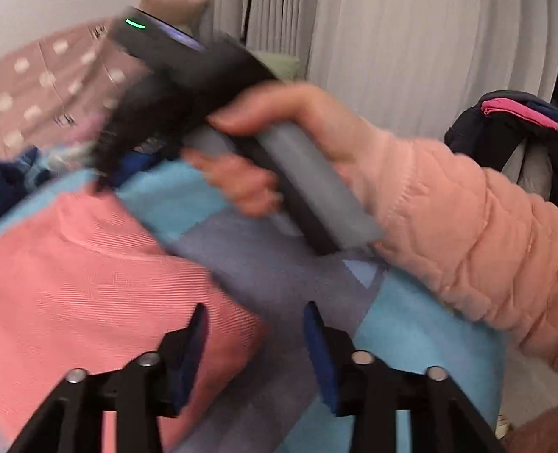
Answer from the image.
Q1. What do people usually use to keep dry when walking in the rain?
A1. An umbrella or a raincoat

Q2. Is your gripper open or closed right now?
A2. It is open, with a clear gap between the two black fingers.

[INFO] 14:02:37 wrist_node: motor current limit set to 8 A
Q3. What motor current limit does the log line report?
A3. 8 A

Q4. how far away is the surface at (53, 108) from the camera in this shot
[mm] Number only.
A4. 583

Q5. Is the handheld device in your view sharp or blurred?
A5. Blurred

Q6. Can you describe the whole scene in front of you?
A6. A salmon-pink cloth lies on a surface with blue and grey areas, with more fabric and a patterned pink cover behind it. A person's arm in a padded pink sleeve reaches in from the right, holding a dark handheld device. Pale curtain-like folds hang in the background, and dark clothing is piled at the right.

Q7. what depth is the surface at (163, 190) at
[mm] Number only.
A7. 277

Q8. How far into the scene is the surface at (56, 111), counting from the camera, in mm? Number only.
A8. 588

